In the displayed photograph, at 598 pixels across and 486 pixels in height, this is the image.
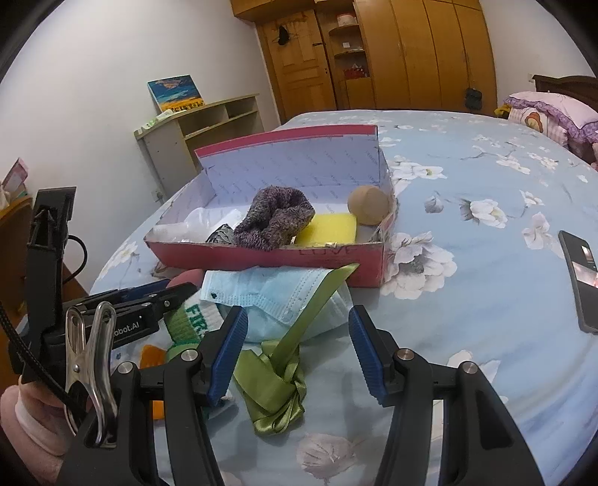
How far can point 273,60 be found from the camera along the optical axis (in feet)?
8.229

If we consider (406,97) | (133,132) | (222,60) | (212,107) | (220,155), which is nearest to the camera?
(220,155)

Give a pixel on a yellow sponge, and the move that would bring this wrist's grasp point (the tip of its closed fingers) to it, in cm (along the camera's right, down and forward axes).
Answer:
(333, 228), offset (3.0, -5.7, 8.2)

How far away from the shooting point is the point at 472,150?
16.05 inches

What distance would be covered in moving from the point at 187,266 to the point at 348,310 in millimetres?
191

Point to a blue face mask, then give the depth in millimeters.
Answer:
(269, 292), 175 millimeters

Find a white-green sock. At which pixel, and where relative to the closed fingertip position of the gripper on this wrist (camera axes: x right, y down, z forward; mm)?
[193,323], offset (-83, 20, 29)

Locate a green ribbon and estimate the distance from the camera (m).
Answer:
(277, 389), 0.127 m

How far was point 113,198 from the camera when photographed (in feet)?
3.460

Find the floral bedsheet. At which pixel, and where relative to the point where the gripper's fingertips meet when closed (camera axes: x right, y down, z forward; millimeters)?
(467, 299), offset (137, 3, 20)

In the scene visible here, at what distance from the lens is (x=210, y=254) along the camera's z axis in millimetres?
209

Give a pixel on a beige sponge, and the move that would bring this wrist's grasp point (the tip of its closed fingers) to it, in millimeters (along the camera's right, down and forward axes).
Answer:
[368,206], offset (65, -80, 82)

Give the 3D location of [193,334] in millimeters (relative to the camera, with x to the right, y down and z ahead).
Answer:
(-82, 64, 156)

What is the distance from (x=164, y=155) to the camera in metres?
1.217

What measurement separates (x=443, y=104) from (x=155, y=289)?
3.037 m

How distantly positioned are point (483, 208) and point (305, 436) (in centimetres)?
29.6

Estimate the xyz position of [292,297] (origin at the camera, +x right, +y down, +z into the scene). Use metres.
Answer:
(-0.005, 0.034, 0.168)

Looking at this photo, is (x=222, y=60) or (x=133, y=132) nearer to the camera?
(x=133, y=132)

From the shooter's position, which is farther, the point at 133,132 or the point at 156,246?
the point at 133,132

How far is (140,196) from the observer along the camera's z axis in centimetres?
125.0

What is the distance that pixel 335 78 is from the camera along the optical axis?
8.168ft

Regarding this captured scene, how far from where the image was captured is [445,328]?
0.140 m

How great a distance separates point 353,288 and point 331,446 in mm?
130
